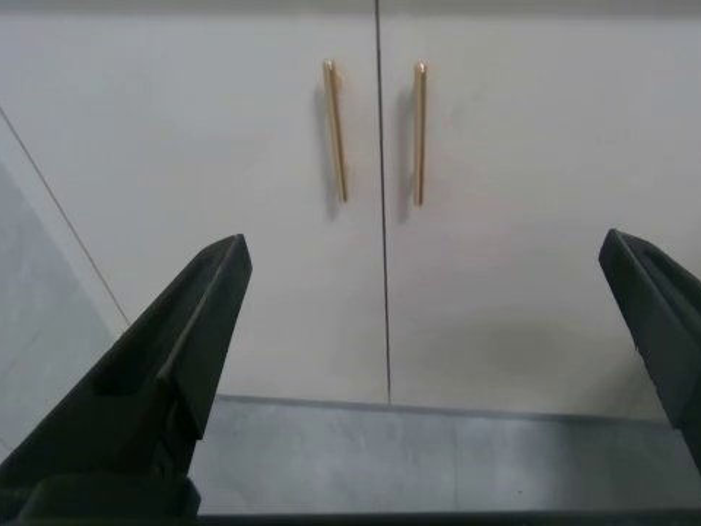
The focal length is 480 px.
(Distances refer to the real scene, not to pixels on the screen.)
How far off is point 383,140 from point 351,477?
24.24 inches

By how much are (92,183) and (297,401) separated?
1.824 feet

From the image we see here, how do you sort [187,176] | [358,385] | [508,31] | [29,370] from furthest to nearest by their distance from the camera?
1. [358,385]
2. [29,370]
3. [187,176]
4. [508,31]

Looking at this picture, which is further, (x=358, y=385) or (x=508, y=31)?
(x=358, y=385)

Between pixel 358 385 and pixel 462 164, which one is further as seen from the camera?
pixel 358 385

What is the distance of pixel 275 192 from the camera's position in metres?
0.54

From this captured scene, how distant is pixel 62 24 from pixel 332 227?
311 millimetres

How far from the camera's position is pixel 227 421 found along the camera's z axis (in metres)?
0.93

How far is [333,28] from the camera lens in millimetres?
406

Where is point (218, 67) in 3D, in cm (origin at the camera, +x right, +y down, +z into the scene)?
(-12.0, -17.8, 44.6)

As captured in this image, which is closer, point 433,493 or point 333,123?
point 333,123

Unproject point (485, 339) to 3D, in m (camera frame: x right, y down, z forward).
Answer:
(0.193, 0.109, 0.664)

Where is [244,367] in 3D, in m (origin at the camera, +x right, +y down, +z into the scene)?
(-0.170, 0.169, 0.784)

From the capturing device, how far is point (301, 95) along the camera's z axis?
453 millimetres

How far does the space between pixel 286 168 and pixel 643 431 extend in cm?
81.4

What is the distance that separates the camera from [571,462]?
2.664ft

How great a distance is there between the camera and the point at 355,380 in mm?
777

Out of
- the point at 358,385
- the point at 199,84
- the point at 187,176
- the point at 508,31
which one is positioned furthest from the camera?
the point at 358,385

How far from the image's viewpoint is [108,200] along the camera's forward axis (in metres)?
0.58

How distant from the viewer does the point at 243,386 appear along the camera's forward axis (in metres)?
0.82

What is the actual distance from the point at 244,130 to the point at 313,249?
16.3cm

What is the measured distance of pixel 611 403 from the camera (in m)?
0.74

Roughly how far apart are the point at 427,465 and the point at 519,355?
0.966 ft
